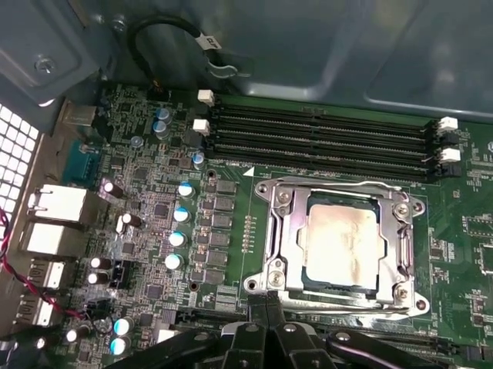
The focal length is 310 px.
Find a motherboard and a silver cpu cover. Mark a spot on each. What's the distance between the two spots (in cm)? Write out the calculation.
Motherboard: at (208, 200), depth ≈ 18.2 cm
Silver cpu cover: at (337, 257), depth ≈ 16.7 cm
Offset in the image plane ≈ 7.9 cm
Depth offset = 18.2 - 16.7 = 1.5 cm
Straight-line distance = √(offset in the image plane² + depth offset²) = √(7.9² + 1.5²) = 8.0 cm
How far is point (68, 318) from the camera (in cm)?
16.1
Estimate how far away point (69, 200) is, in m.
0.15
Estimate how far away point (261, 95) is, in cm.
20.4
